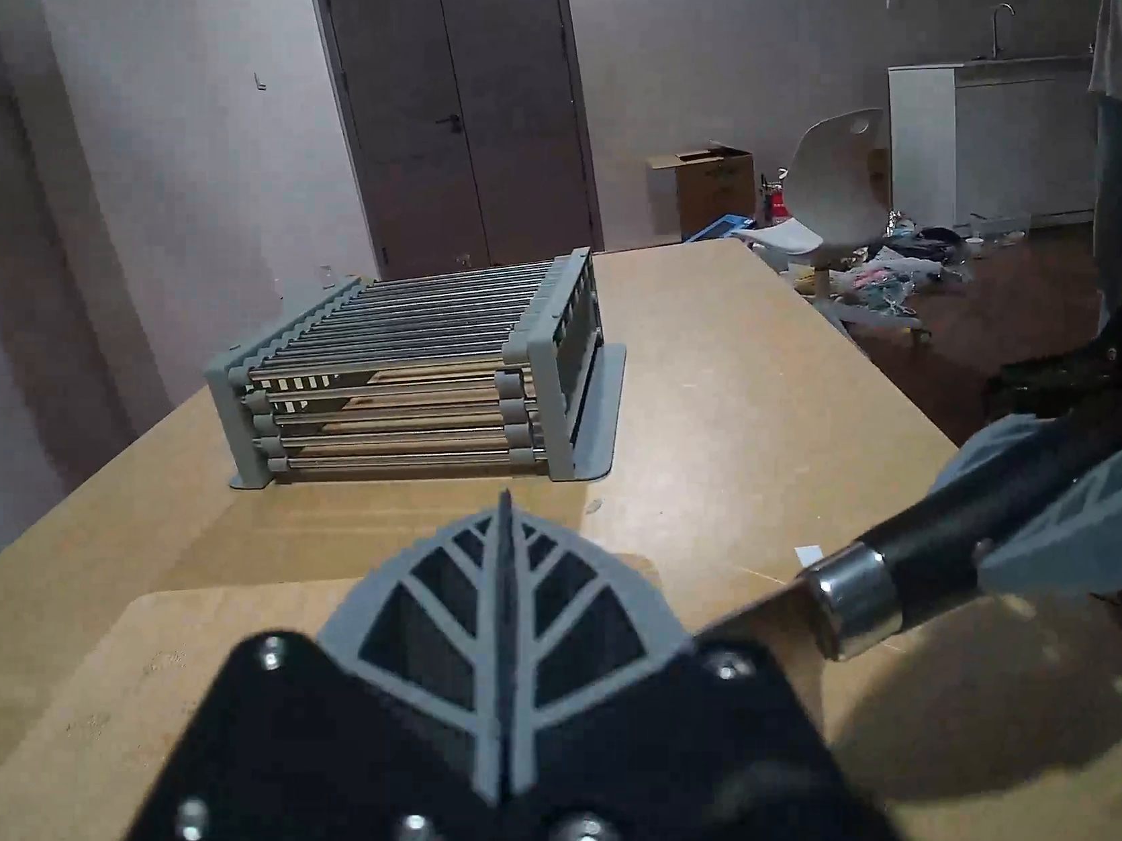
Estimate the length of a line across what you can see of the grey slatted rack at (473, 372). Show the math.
Physical size ≈ 30.8 cm
Opposite edges: (218, 411), (624, 358)
Size in pixels = sqrt((624 - 218)^2 + (411 - 358)^2) = 409 px
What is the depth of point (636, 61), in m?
3.96
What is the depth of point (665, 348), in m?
0.54
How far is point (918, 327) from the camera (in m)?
2.14
